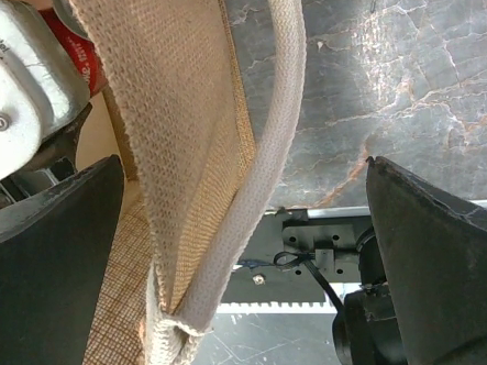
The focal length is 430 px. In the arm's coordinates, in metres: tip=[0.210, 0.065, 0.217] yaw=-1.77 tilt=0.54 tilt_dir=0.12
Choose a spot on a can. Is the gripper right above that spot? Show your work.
Can: at (78, 47)
Where the gripper would land: (293, 50)
Error right in the picture ≈ -0.117 m
Error up in the picture ≈ 0.020 m
Picture right, in the arm's axes = (cos(yaw), sin(yaw)) = (cos(-1.77), sin(-1.77)) = (-0.198, -0.980)
Picture up, in the arm's axes = (-sin(yaw), cos(yaw)) = (0.980, -0.198)
Move = error right × picture right + error up × picture up = -0.117 × (-0.198, -0.980) + 0.020 × (0.980, -0.198) = (0.043, 0.111) m
Target = tip + move = (0.210, 0.065) + (0.043, 0.111) = (0.253, 0.176) m
Distance to move = √(0.043² + 0.111²) = 0.119 m
Lined up (within 0.02 m)? 0.119 ≥ 0.02, so no
